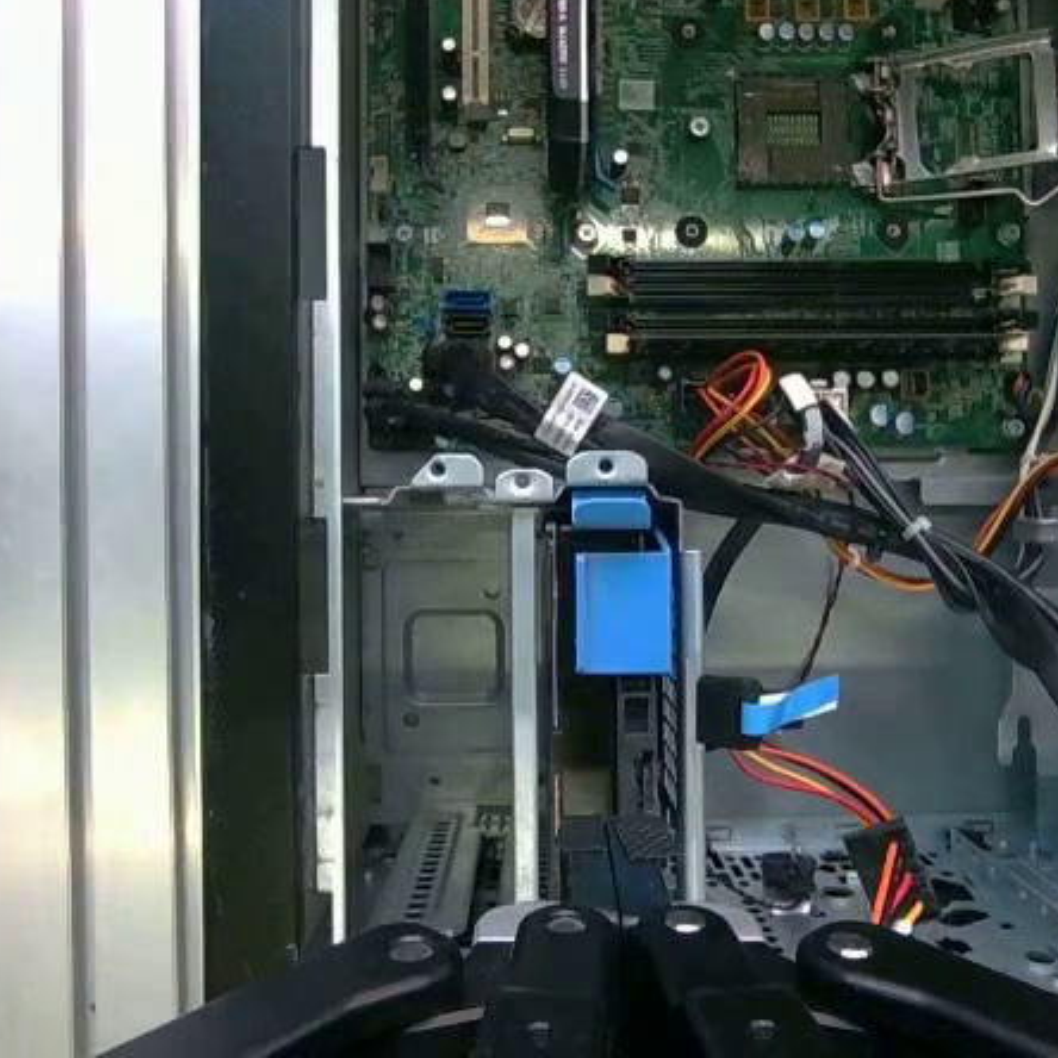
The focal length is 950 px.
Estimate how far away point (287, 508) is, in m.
0.19
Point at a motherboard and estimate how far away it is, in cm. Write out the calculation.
Location: (635, 115)
Endpoints: (367, 176), (1012, 184)
Span in the image = √((1012 - 367)² + (184 - 176)²) = 645 px
Physical span ≈ 23.2 cm
Depth = focal length × physical span / span in the image = 950 × 23.2 / 645 = 34.2 cm
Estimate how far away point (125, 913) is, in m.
0.36
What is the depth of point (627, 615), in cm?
20.4
